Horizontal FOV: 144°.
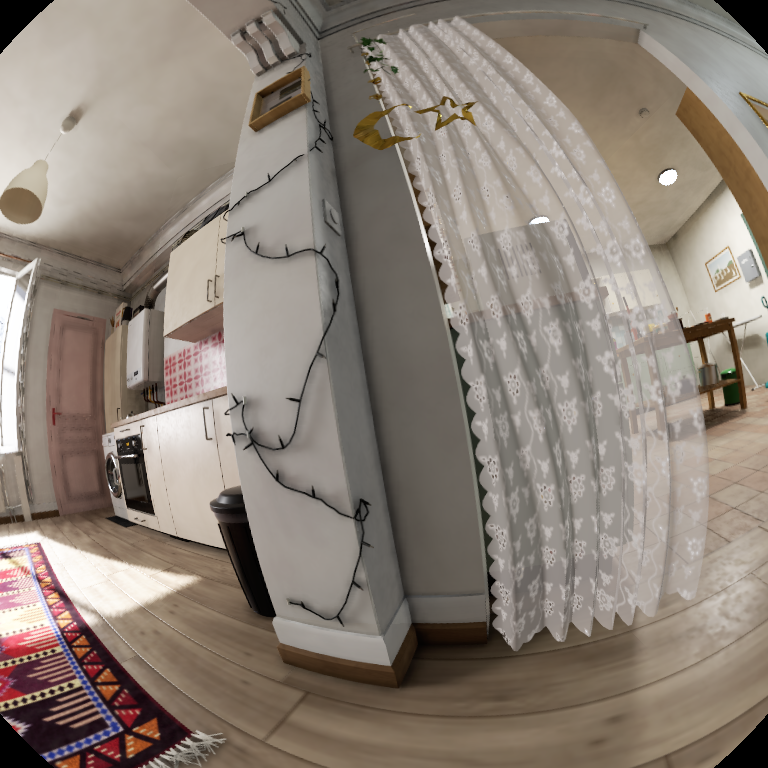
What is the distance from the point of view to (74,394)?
90.70 inches

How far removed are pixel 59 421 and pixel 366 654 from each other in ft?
13.161

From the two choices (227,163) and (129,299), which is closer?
(227,163)

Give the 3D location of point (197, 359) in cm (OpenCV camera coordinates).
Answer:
(-160.2, -21.0, 228.1)

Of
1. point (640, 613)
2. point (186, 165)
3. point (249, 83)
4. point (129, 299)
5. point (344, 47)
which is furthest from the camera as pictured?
point (129, 299)

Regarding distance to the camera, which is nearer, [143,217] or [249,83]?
[249,83]

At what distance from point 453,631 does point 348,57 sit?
2.294 meters

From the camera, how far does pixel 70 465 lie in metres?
2.083

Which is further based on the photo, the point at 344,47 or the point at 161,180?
the point at 161,180

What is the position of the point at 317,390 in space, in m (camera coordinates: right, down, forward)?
(-0.127, 0.012, 0.572)

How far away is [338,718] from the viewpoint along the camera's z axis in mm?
359

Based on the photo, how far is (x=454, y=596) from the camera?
0.615 meters

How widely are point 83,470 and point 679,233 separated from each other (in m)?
9.236

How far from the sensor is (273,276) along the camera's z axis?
632 mm

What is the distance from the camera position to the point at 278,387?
0.605 metres

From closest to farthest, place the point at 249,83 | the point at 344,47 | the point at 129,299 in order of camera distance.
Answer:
the point at 344,47 < the point at 249,83 < the point at 129,299

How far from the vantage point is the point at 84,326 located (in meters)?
2.494

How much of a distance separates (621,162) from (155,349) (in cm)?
521.8

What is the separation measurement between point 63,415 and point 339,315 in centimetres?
393.6

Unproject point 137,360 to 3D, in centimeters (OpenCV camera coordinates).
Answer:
(-249.7, -23.8, 238.1)

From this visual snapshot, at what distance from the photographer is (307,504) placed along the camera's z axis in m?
0.568

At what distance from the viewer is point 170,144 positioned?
159.4 cm

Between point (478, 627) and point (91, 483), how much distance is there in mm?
4143
